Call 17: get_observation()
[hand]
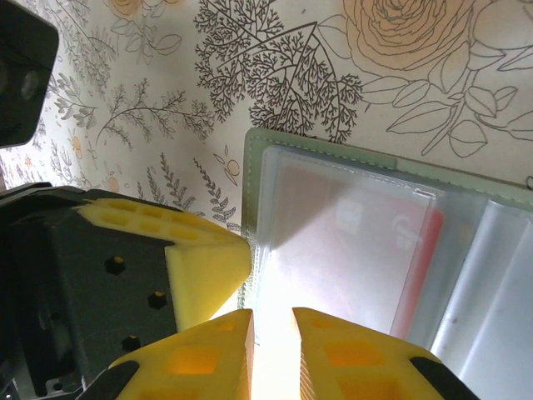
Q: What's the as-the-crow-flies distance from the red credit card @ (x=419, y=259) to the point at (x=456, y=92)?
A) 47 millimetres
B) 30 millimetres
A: A)
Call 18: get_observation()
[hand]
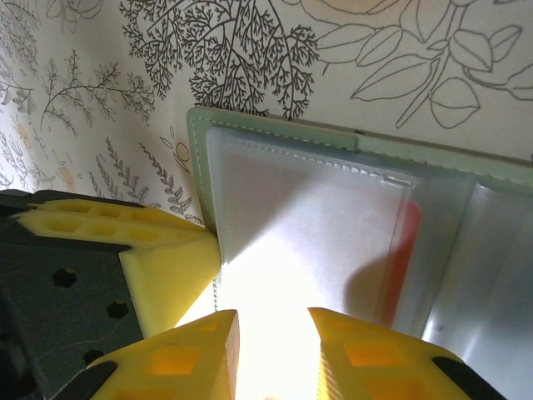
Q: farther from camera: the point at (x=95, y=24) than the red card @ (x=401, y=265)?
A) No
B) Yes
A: B)
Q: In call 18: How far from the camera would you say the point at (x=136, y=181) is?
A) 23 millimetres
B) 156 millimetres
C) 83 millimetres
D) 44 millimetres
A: B)
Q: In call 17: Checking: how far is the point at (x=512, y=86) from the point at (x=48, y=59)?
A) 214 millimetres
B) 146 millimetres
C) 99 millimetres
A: B)
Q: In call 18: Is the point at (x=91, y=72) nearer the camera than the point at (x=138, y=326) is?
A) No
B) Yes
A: A)
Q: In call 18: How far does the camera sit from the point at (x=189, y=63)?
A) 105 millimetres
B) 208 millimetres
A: A)
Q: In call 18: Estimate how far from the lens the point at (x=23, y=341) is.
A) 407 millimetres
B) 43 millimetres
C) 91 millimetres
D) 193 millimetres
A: C)
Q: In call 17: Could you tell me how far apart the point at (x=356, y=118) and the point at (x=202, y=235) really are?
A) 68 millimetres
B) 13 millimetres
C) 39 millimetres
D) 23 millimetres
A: A)
